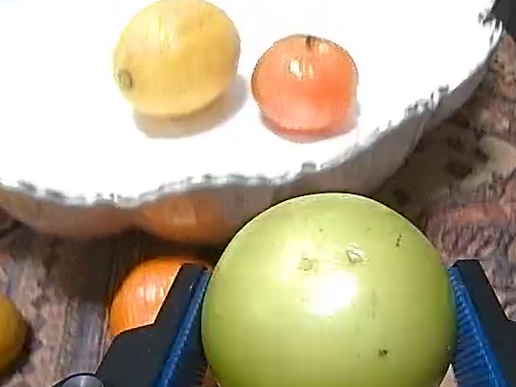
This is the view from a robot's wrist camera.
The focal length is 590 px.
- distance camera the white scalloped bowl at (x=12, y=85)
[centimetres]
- I'd say 27.2 centimetres.
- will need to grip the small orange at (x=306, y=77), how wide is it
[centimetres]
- I'd put it at 4.6 centimetres.
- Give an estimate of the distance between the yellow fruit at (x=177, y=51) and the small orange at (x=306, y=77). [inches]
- Just about 2.1 inches.
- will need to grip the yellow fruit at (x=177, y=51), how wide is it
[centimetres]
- Close to 5.6 centimetres.
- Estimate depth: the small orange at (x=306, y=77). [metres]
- I'd say 0.247 metres.
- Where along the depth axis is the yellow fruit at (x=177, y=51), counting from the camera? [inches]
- It's roughly 9.3 inches from the lens.
